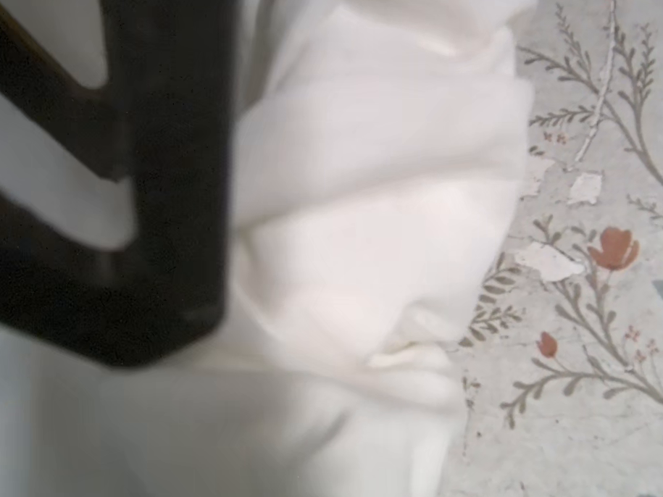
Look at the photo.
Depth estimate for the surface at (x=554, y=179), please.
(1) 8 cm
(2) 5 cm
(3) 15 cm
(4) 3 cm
3
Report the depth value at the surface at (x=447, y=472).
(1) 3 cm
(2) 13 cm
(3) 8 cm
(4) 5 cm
2
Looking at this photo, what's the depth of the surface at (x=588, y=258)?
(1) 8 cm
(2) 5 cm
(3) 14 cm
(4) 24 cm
3
